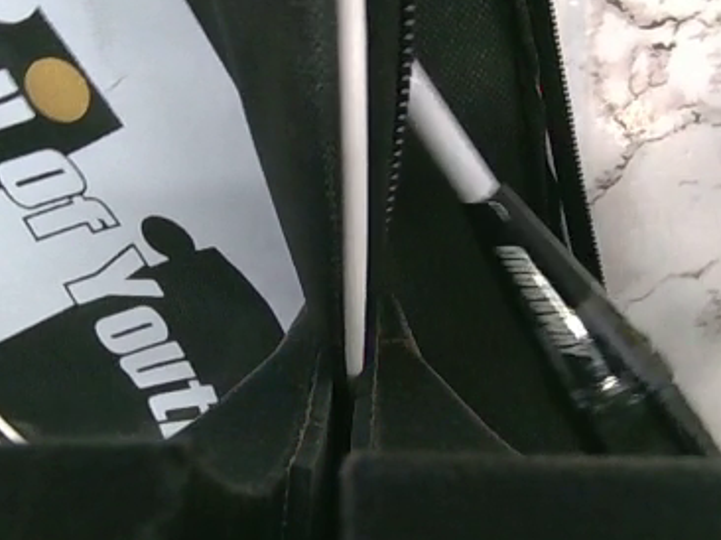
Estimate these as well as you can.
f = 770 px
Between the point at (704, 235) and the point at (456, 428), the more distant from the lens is the point at (704, 235).
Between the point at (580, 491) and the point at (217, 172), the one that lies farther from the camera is the point at (217, 172).
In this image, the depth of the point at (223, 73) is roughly 16.9 cm.
